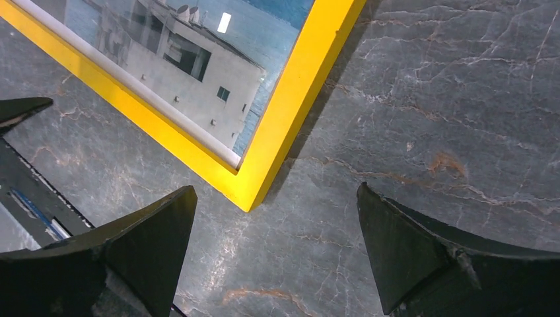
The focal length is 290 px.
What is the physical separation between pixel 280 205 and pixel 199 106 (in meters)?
0.099

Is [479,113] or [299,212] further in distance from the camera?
[299,212]

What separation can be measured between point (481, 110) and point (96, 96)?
1.085 feet

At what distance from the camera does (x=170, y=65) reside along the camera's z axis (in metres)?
0.230

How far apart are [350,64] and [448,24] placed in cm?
5.3

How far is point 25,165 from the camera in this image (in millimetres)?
398

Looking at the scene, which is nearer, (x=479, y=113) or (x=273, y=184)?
(x=479, y=113)

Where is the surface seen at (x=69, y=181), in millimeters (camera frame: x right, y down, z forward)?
(-261, 28, 354)

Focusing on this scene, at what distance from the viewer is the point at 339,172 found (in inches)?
7.43

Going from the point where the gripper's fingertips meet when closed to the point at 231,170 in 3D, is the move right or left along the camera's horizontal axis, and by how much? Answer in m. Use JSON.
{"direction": "left", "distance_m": 0.033}

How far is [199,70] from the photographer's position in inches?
8.60

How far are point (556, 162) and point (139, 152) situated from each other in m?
0.305

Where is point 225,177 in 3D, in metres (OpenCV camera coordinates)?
(-0.039, 0.013, 0.210)

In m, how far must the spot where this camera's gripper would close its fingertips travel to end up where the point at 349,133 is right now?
0.065

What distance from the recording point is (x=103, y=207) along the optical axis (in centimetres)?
33.0

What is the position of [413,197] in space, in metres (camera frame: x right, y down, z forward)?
(0.081, 0.023, 0.171)

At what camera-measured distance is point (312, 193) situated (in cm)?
20.1

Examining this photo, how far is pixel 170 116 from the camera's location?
0.234 metres

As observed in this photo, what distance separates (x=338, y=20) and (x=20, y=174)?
0.489 meters

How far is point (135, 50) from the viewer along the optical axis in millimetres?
245

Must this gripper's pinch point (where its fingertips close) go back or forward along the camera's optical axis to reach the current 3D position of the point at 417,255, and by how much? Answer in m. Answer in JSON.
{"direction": "back", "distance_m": 0.064}

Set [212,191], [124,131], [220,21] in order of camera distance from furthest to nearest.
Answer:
[124,131]
[212,191]
[220,21]

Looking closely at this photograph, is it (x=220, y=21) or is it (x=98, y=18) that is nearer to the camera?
(x=220, y=21)

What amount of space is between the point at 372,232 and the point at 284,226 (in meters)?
0.101

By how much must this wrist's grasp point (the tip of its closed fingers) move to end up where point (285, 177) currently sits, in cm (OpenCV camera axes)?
(0.7, -0.4, 5.9)

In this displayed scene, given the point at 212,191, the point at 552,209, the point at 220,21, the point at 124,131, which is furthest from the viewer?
the point at 124,131

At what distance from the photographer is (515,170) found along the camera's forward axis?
0.145 m
